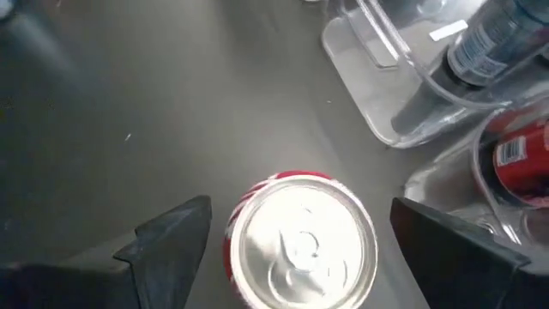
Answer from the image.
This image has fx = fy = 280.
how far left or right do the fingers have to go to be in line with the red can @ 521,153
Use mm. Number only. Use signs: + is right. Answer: 167
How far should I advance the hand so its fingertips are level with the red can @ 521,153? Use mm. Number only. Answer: 90
